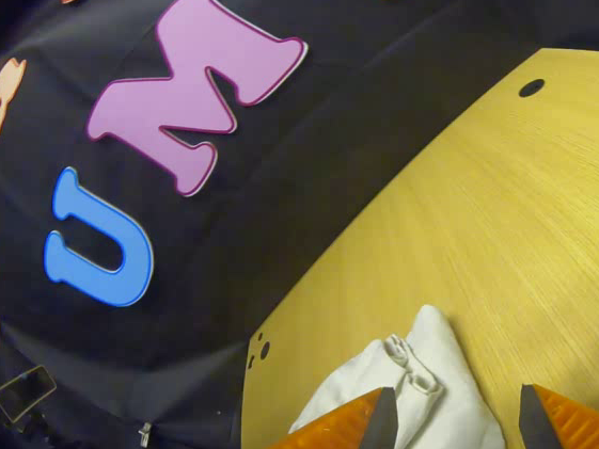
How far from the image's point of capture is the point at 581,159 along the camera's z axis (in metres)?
0.266

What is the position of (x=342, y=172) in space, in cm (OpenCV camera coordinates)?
(7.8, -11.2, 64.6)

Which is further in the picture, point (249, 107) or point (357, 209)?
point (357, 209)

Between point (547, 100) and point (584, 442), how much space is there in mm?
520

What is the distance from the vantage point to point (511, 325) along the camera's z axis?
0.237 meters

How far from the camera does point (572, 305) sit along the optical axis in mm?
191

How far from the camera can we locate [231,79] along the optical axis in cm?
53.0

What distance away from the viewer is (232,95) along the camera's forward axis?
546 mm

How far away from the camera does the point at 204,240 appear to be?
706mm

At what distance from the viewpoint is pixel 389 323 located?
40.6 cm

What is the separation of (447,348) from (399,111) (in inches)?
19.02

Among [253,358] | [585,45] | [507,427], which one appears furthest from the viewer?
[253,358]

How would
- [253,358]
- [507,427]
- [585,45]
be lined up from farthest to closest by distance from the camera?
1. [253,358]
2. [585,45]
3. [507,427]

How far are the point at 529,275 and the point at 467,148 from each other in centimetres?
31.7

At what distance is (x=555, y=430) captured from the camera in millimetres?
69

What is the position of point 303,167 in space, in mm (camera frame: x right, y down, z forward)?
(4, -117, 635)

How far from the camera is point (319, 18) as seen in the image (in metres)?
0.478

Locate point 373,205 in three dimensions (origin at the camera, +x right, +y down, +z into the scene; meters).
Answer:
(0.147, -0.044, 0.675)

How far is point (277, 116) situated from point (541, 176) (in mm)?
436

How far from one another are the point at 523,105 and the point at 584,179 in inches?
10.04

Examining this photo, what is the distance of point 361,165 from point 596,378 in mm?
561

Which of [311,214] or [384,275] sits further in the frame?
[311,214]

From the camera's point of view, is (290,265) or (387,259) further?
(290,265)
